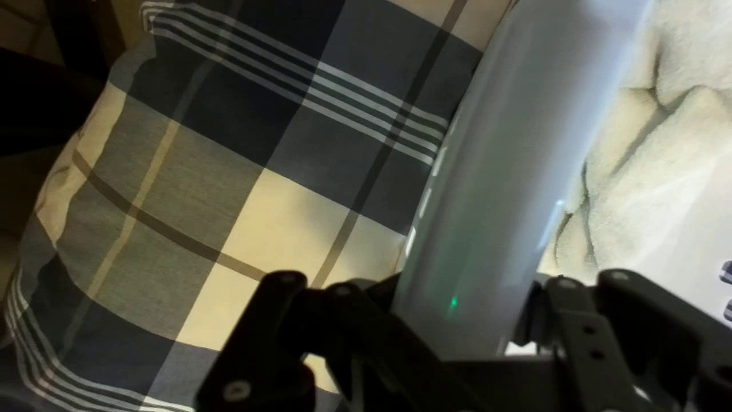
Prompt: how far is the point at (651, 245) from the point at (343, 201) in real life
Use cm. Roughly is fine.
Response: 25

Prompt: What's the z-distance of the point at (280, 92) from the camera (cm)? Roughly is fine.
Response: 32

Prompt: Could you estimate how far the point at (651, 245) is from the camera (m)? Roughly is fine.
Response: 0.34

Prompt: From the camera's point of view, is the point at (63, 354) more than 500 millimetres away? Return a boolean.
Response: False

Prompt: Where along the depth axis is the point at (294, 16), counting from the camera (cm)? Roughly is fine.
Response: 32

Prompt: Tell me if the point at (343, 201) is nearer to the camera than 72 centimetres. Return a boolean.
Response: True

